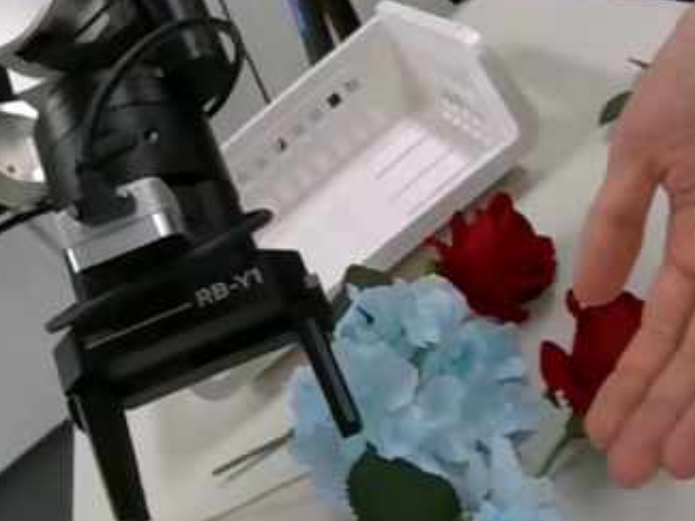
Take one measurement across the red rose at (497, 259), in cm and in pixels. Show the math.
True size ≈ 8.3 cm
Edge pixels: (456, 214), (533, 298)
Apparent size = √((533 − 456)² + (298 − 214)²) = 114 px
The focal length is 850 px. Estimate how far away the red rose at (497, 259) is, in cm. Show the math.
Depth = focal length × true size ÷ apparent size = 850 × 8.3 ÷ 114 = 61.9 cm
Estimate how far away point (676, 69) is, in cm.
26.5
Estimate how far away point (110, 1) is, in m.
0.363
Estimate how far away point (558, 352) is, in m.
0.458
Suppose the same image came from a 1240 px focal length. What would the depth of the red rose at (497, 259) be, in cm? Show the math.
Depth = focal length × true size ÷ apparent size = 1240 × 8.3 ÷ 114 = 90.3 cm
